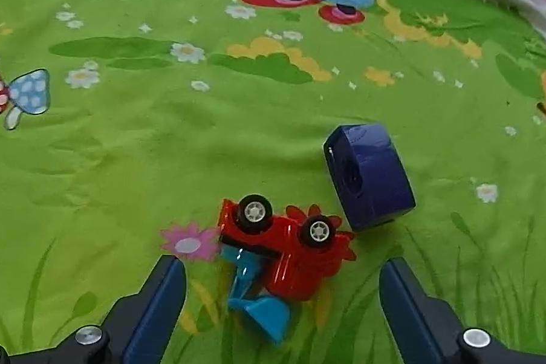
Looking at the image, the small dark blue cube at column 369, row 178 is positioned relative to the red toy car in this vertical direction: up.
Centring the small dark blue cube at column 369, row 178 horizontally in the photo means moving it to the left.
